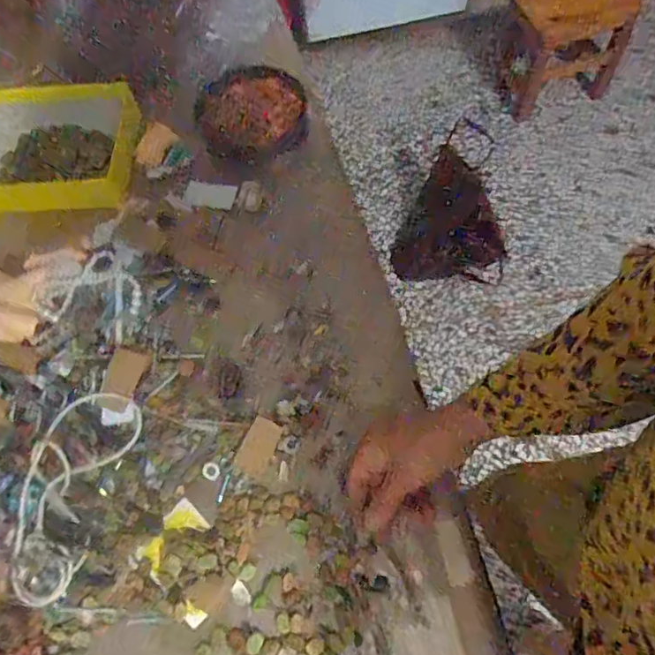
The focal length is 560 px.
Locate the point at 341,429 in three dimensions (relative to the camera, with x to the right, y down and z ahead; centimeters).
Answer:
(1.3, 9.7, 52.8)

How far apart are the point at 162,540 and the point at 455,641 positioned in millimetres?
258

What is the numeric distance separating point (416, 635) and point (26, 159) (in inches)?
27.05

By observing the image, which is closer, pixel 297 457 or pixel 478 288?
pixel 297 457

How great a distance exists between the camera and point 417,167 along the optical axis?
5.183ft

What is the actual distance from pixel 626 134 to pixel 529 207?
413mm

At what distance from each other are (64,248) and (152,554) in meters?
0.348

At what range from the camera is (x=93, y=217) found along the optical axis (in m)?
0.630

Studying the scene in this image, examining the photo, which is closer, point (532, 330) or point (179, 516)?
point (179, 516)

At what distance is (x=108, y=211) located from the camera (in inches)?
24.84

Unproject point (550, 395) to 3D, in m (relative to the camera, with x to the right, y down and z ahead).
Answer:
(0.157, 0.048, 0.393)

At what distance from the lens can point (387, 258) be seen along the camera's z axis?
56.94 inches

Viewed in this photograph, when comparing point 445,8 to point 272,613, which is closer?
point 272,613

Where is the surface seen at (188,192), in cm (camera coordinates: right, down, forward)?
(-16.3, -15.8, 65.4)

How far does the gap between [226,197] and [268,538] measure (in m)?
0.383

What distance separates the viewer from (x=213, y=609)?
0.461 meters

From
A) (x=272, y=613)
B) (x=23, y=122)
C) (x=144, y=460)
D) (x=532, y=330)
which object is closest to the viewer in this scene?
(x=272, y=613)

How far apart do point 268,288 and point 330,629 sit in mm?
330

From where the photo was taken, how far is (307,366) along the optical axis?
55.8 cm

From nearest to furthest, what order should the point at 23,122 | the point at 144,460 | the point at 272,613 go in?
the point at 272,613
the point at 144,460
the point at 23,122

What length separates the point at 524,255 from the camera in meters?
1.439

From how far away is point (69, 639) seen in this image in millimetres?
456

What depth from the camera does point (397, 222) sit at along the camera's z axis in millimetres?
1499
